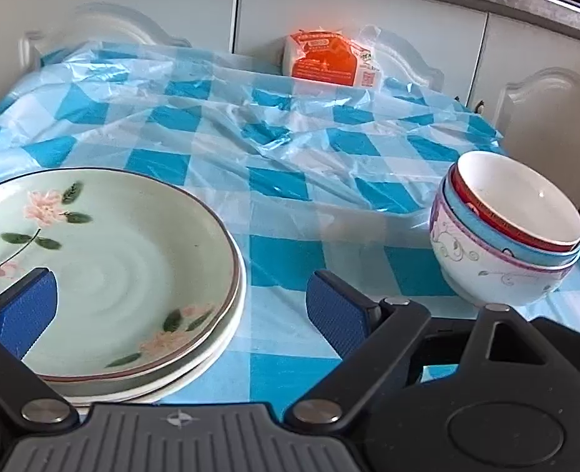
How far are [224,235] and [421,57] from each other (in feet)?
1.80

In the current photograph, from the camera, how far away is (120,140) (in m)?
0.41

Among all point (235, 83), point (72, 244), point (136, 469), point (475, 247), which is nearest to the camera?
point (136, 469)

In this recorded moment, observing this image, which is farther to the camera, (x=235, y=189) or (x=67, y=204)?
(x=235, y=189)

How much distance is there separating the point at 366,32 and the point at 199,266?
47.2 cm

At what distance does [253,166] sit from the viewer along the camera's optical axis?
42.0cm

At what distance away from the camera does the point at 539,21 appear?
648 mm

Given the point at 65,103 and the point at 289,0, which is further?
the point at 289,0

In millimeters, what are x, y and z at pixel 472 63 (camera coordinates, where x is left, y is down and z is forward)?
(-314, -264, 688)

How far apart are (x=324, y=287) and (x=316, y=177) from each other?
0.30 m

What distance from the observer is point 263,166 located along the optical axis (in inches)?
16.63

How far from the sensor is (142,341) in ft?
0.71

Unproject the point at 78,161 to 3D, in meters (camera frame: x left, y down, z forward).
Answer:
(0.184, -0.063, 0.373)

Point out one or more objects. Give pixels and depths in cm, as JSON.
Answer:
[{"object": "blue-and-white checked tablecloth", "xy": [261, 167], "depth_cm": 41.9}, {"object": "white cabinets", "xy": [354, 17], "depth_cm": 62.1}]

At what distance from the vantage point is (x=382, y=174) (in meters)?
0.45

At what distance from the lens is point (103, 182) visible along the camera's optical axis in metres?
0.29

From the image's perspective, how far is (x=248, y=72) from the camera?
0.58 meters

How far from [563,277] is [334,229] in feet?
0.60
